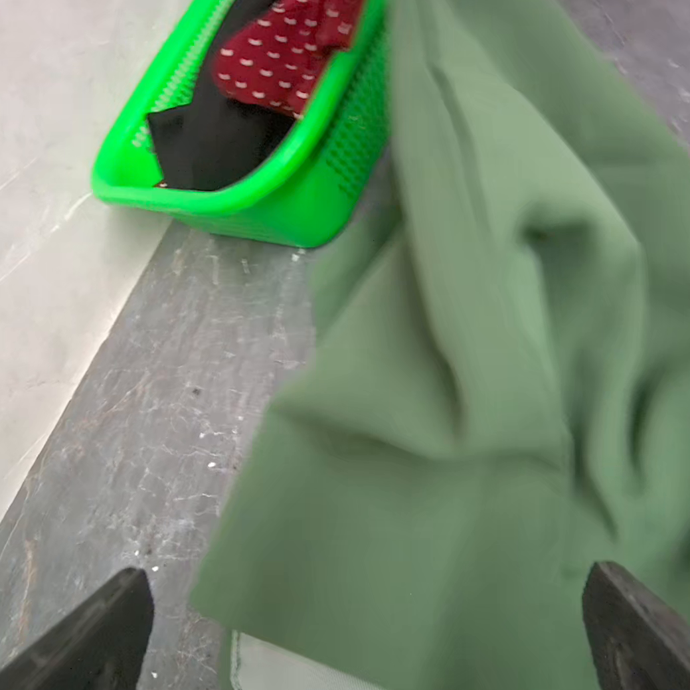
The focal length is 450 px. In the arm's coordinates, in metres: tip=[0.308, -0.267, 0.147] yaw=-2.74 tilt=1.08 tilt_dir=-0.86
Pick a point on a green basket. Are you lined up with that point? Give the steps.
Green basket: at (291, 205)
Where the gripper would land if lowered straight down: (519, 613)
Offset right in the picture ~ -0.096 m
Offset up in the picture ~ 0.223 m
Picture right, in the arm's axes = (cos(yaw), sin(yaw)) = (cos(-2.74), sin(-2.74)) = (-0.920, -0.391)
Picture up, in the arm's axes = (-sin(yaw), cos(yaw)) = (0.391, -0.920)
Move = offset right * picture right + offset up * picture up = -0.096 * (-0.920, -0.391) + 0.223 * (0.391, -0.920) = (0.176, -0.168) m
Goal = tip + move = (0.308, -0.267) + (0.176, -0.168) = (0.484, -0.435) m
Distance to move = sqrt(0.176**2 + (-0.168)**2) = 0.243 m
Lined up (within 0.02 m)? 0.243 >= 0.02, so no
